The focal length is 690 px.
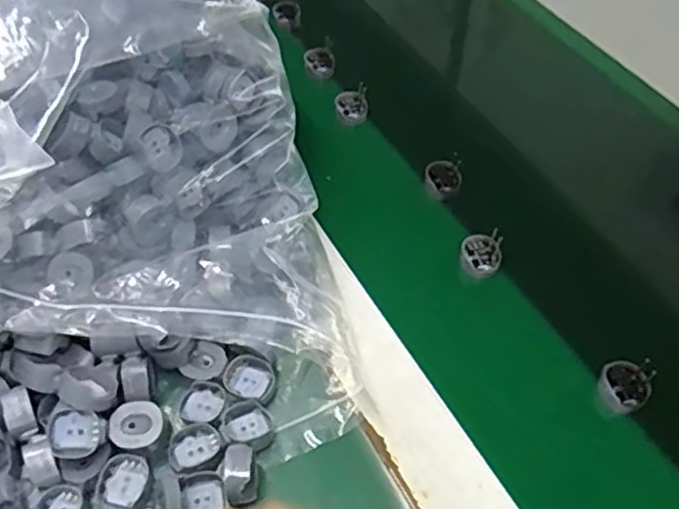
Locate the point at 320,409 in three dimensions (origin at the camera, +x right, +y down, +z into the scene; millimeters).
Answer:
(-11, 89, 395)

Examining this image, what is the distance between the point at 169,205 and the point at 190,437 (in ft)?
0.441

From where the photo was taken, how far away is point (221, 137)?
424 millimetres

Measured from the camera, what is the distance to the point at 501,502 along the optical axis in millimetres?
365

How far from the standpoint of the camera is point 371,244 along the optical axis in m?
0.520

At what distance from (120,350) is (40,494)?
0.271 ft

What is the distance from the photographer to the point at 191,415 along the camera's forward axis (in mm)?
388

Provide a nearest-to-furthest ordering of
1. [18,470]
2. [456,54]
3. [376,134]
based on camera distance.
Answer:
[18,470]
[376,134]
[456,54]

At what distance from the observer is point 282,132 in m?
0.450

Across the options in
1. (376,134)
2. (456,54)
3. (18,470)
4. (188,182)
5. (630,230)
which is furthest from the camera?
(456,54)

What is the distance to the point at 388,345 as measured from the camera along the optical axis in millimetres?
422

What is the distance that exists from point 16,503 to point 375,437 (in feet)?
0.614

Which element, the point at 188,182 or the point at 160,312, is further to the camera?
the point at 188,182

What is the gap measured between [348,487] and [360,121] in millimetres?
304

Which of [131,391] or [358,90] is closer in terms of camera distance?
[131,391]

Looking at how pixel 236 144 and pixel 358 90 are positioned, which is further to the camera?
pixel 358 90

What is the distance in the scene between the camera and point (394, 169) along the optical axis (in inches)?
21.11

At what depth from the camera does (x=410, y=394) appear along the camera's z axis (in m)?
0.402

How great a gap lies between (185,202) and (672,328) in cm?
47.0

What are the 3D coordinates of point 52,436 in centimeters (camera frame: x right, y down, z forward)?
(-14.8, 9.4, 35.5)

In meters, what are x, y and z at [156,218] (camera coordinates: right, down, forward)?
(-0.107, -0.021, 0.405)

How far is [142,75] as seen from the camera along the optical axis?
452 millimetres

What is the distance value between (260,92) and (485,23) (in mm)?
540
